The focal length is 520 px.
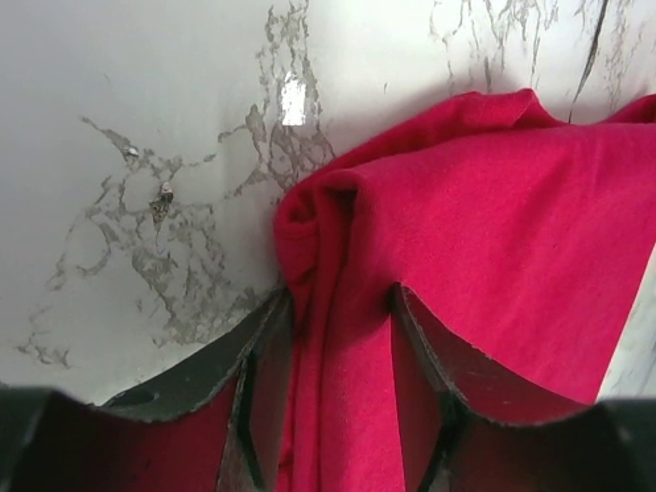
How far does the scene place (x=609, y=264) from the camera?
0.828ft

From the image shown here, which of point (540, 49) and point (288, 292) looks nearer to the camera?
point (288, 292)

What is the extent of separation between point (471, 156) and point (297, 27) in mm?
67

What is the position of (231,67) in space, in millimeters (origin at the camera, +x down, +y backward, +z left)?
(-40, -115, 22)

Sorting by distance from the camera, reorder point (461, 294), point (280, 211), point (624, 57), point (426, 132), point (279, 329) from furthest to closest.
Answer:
point (624, 57) → point (461, 294) → point (426, 132) → point (280, 211) → point (279, 329)

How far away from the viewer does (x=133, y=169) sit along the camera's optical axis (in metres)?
0.110

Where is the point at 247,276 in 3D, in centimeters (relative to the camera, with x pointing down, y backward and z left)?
(0.8, -14.1, 2.2)

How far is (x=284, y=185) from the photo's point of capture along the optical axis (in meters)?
0.137

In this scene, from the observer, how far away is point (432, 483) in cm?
7.7

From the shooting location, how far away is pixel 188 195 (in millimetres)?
121

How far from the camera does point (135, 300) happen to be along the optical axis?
0.123 metres

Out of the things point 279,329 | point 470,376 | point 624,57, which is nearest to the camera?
point 470,376

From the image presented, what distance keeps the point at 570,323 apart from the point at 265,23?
21.2cm

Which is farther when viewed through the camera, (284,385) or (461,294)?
(461,294)

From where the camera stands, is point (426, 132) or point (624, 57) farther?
point (624, 57)

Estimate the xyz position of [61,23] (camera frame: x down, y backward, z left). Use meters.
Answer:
(-0.040, -0.091, 0.047)

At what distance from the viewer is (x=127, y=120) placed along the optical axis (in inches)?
4.15

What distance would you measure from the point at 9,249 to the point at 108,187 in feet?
0.071

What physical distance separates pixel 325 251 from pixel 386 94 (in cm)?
4.9

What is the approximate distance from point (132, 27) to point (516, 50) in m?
0.134

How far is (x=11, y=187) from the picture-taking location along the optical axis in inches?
3.81

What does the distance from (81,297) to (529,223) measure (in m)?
0.151

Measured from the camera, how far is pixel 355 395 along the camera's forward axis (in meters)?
0.155
